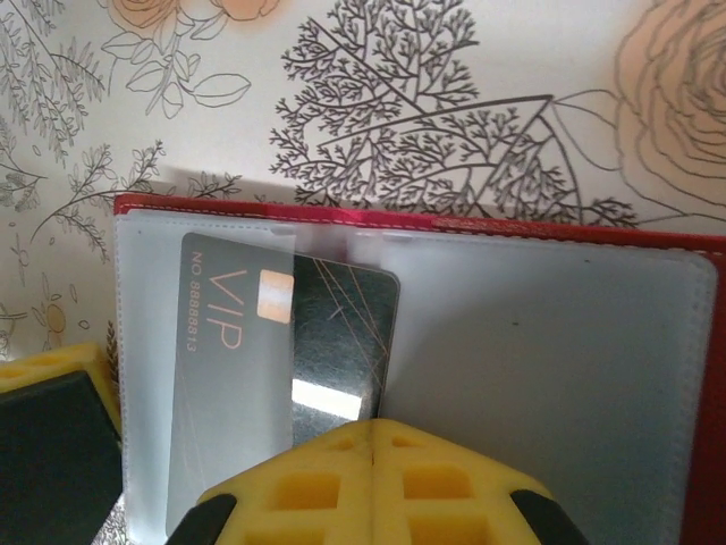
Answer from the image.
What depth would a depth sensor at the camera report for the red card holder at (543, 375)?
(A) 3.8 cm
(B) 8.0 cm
B
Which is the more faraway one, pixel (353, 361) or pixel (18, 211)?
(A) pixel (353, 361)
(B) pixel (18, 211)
B
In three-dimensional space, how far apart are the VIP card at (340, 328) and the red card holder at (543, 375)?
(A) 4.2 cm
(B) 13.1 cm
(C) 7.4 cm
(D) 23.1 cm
A
